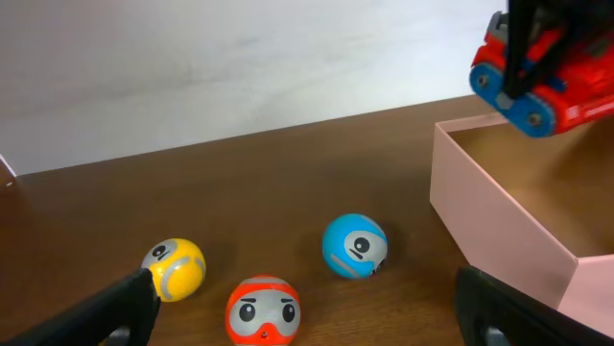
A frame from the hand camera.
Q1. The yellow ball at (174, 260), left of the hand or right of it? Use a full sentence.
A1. To reach the yellow ball at (174, 260), the hand has to go left.

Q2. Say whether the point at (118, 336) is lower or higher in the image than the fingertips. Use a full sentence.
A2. The point at (118, 336) is lower in the image.

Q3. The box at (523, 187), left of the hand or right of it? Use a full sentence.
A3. To reach the box at (523, 187), the hand has to go right.

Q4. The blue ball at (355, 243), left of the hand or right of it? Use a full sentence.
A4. To reach the blue ball at (355, 243), the hand has to go right.

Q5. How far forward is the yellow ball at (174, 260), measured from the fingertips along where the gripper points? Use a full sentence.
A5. The fingertips would draw even with the yellow ball at (174, 260) after a forward move of 14.3 cm.

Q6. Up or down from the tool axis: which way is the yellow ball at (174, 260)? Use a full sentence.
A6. To aim directly at the yellow ball at (174, 260), the end effector must shift, in its own frame, down.

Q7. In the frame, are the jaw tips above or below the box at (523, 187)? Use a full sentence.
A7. In the frame, the jaw tips are below the box at (523, 187).

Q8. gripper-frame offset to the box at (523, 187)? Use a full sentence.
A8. Using the gripper's own axes, the move from the fingertips to the box at (523, 187) is 25.2 cm right, 10.2 cm down and 24.7 cm forward.

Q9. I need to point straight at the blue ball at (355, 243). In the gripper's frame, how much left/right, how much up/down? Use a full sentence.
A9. In the end effector's frame, pointing the fingers straight at the blue ball at (355, 243) calls for a shift of 4.0 cm right and 9.7 cm down.

